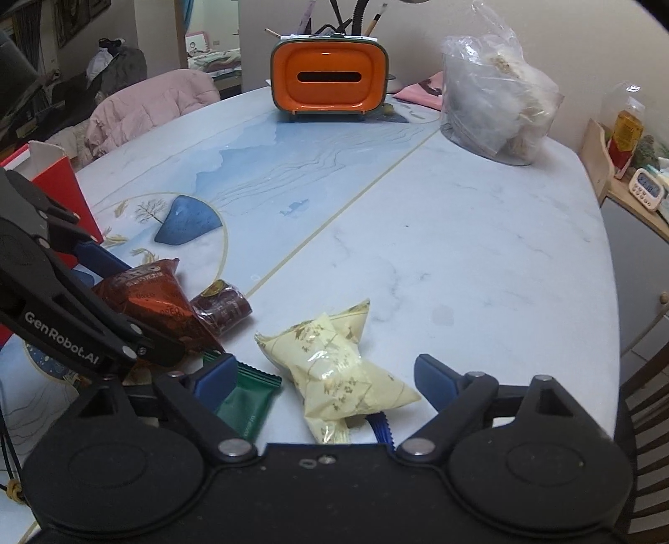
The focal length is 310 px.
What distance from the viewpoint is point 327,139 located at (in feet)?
1.377

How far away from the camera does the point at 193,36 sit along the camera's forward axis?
3.008 m

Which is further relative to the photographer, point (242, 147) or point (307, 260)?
point (242, 147)

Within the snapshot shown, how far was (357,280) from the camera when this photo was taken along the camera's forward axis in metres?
0.239

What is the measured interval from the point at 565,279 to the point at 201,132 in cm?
55.7

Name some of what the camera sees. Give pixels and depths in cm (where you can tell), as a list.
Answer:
- clear plastic bag (498,96)
- orange tissue holder (330,75): 41.2 cm
- pale yellow packet (335,368): 14.2 cm

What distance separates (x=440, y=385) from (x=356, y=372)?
0.149ft

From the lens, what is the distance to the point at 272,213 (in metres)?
0.295

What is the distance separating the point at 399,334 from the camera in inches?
8.17

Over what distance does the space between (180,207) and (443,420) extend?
327 mm

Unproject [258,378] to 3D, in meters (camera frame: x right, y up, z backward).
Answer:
(-0.041, -0.054, -0.174)

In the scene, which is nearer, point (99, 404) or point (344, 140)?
point (99, 404)

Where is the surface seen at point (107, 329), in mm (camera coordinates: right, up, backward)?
(-87, -17, -99)

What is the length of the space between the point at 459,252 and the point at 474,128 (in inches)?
10.64

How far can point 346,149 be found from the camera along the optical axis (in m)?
0.396

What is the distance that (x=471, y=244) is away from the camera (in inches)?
10.72

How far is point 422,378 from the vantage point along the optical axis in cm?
12.3

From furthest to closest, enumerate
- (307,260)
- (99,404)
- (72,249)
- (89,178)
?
(89,178) → (307,260) → (72,249) → (99,404)
